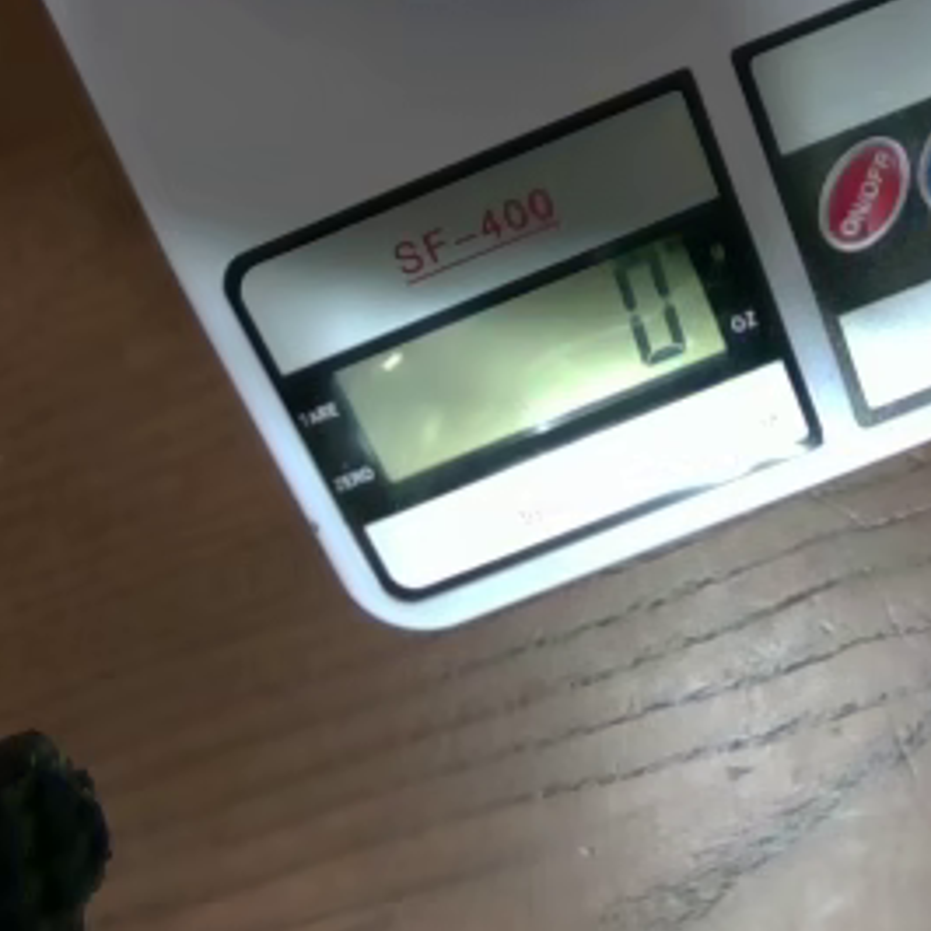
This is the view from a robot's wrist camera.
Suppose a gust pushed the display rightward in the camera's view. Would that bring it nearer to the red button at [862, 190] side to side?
Yes

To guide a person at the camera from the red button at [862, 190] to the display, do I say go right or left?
Left

